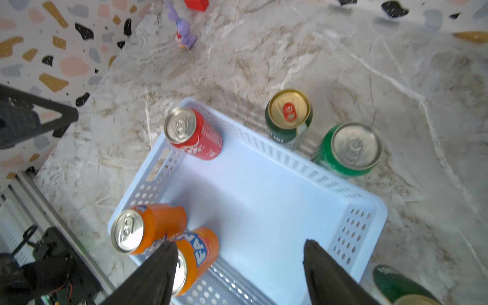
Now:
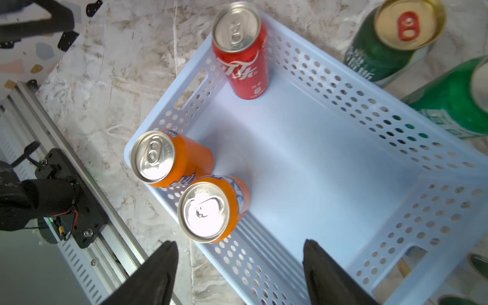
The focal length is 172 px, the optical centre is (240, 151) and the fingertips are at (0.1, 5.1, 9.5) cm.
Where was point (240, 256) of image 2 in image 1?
[213, 301]
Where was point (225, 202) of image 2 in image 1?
[183, 260]
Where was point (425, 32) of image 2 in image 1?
[301, 114]
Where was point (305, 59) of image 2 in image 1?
[238, 130]
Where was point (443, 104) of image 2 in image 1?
[325, 158]
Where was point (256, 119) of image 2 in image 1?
[218, 174]
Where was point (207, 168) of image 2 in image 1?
[181, 224]
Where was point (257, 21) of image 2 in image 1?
[193, 117]
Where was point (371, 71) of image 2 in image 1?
[280, 137]
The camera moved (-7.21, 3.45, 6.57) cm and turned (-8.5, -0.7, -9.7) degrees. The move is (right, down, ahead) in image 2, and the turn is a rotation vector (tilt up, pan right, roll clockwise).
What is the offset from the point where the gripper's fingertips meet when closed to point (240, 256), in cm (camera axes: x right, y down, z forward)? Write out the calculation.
In image 1: (213, 301)
Lens distortion: small
Without the rotation = (213, 301) rotated by (8.5, 0.7, 9.7) degrees = (198, 255)
Shift in x = 198 - 240 = -42 px
Pixels from centre = 198 - 240 = -42 px
Depth = (focal length * move right - pixels from centre * move ahead) / shift = (172 * (-7.21) - (-42) * 6.57) / (-42) = (-1240.12 - (-275.94)) / (-42) = -964.18 / (-42) = 23.0 cm
Right of the camera ≈ 0.0 cm
Down from the camera ≈ 13.1 cm
From the fingertips = (right, down, depth) - fingertips = (0.0, 13.1, 23.0) - (0.1, 5.1, 9.5) = (-0.1, 8.0, 13.5) cm
Between the fingers? no
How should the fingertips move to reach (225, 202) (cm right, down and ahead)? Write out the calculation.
In image 1: (183, 260)
Lens distortion: small
Without the rotation = (183, 260) rotated by (8.5, 0.7, 9.7) degrees = (175, 217)
Shift in x = 175 - 225 = -50 px
Pixels from centre = 175 - 240 = -65 px
Depth = (focal length * move right - pixels from centre * move ahead) / shift = (172 * (-7.21) - (-65) * 6.57) / (-50) = (-1240.12 - (-427.05)) / (-50) = -813.07 / (-50) = 16.3 cm
Right of the camera ≈ -1.4 cm
Down from the camera ≈ 4.5 cm
From the fingertips = (right, down, depth) - fingertips = (-1.4, 4.5, 16.3) - (0.1, 5.1, 9.5) = (-1.5, -0.6, 6.8) cm
Between the fingers? no
